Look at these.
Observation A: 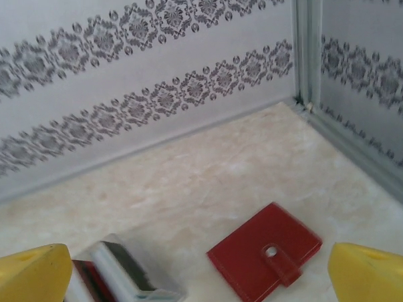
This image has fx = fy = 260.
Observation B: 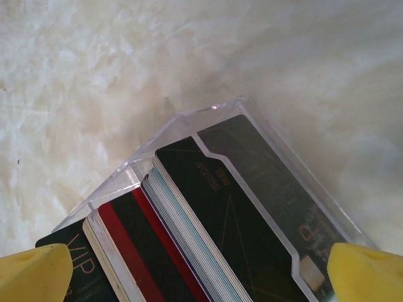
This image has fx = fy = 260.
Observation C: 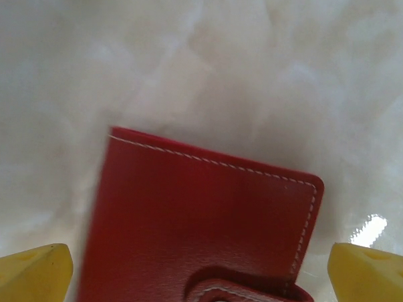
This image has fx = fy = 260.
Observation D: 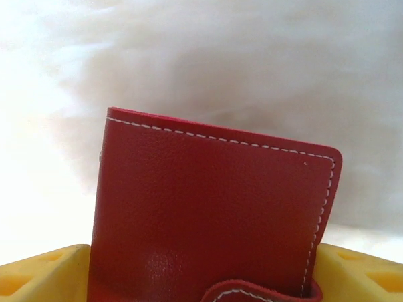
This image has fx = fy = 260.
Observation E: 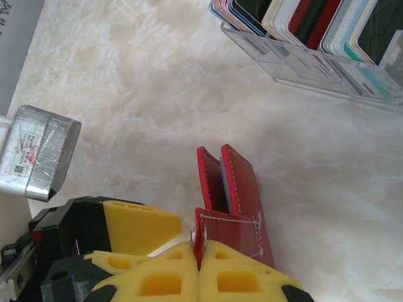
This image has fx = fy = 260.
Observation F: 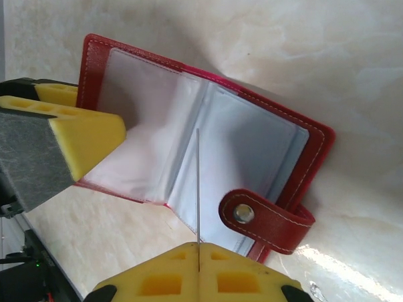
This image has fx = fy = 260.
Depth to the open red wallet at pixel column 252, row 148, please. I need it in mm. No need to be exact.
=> 146 mm.
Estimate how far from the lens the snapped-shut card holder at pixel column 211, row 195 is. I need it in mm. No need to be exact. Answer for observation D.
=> 81 mm.
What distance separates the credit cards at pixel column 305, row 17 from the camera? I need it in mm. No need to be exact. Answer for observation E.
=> 151 mm.
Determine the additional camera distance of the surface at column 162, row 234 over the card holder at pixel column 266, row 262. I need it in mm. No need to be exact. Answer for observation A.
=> 80 mm.
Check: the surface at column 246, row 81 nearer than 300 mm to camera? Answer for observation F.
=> Yep.
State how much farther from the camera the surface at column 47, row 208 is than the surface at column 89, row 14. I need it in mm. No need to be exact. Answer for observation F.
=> 129 mm.
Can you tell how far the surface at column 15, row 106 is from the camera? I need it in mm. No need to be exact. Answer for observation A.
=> 450 mm.
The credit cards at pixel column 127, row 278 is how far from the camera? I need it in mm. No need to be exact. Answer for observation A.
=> 250 mm.
